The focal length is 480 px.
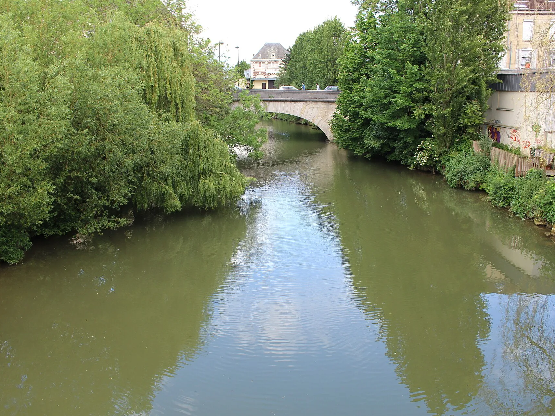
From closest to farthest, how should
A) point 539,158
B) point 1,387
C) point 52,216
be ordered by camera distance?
point 1,387, point 52,216, point 539,158

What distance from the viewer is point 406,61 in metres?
22.7

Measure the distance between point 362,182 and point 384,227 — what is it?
7307mm

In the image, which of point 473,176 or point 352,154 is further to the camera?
point 352,154

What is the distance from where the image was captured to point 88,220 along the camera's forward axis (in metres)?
13.7

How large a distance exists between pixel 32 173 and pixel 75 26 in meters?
6.12

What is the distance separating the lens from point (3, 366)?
8556 millimetres

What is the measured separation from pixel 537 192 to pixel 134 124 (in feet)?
40.5

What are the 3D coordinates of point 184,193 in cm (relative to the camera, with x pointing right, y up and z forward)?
(-299, 46, 1557)

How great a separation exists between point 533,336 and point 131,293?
8.58m

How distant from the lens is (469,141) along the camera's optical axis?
71.3ft

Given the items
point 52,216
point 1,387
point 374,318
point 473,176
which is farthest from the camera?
point 473,176

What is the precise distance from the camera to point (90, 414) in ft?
24.3

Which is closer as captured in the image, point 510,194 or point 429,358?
point 429,358

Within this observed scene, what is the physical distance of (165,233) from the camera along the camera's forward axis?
50.3 feet

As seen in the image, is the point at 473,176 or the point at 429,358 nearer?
the point at 429,358

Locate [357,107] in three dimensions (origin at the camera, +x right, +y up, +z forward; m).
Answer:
(4.62, 5.79, 27.66)

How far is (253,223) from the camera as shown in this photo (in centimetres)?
1617

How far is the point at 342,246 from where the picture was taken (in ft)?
45.8

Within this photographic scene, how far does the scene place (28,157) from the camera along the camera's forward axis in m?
10.7

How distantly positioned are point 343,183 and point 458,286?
11451 mm

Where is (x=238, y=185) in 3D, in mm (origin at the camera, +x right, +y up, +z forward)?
(-1337, 775, 16713)

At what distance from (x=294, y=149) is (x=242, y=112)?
11.2 metres
